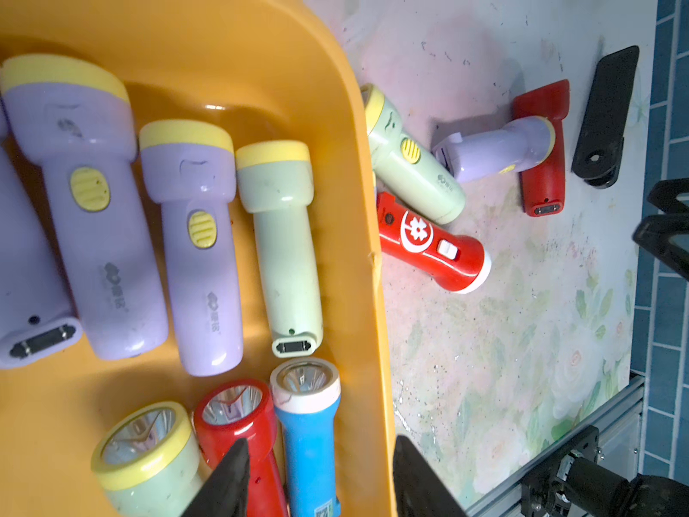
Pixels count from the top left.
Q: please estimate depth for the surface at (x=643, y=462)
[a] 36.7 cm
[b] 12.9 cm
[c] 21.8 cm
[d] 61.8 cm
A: d
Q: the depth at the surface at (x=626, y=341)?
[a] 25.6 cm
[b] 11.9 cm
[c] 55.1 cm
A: c
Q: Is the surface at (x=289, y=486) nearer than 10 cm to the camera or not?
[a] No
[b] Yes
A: a
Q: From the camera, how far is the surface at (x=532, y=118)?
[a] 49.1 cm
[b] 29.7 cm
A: b
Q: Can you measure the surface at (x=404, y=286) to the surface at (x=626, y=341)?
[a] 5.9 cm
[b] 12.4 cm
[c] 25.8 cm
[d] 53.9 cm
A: d
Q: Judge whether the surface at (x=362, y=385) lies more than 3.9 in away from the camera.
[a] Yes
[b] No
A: a
